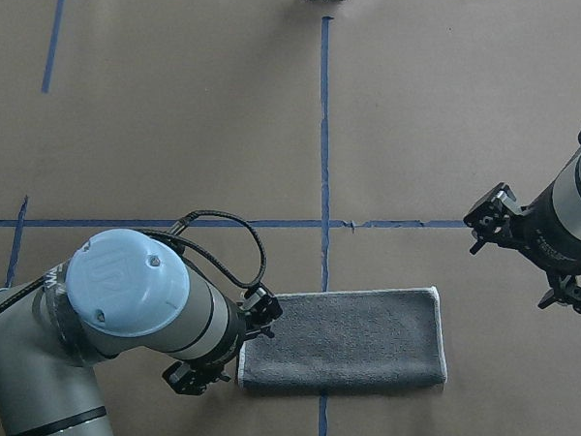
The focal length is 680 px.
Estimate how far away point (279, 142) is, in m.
0.940
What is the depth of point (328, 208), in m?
0.905
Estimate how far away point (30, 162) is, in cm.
92.7
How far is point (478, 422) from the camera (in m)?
0.806
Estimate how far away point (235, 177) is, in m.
0.925
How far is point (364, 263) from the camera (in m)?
0.881
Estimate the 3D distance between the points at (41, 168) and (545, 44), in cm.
74.5
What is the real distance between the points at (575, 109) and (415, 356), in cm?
44.3
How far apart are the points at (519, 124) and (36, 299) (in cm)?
70.3
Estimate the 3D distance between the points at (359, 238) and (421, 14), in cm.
38.7
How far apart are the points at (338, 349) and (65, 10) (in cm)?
67.5
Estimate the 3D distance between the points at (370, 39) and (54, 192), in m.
0.503
